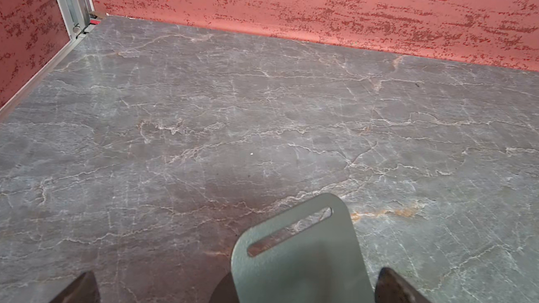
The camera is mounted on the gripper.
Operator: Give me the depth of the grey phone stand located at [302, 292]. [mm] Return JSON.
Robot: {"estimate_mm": 109}
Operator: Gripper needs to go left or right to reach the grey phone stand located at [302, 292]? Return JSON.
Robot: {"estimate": "right"}
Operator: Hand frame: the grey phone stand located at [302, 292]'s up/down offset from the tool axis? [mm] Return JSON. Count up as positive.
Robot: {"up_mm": -16}
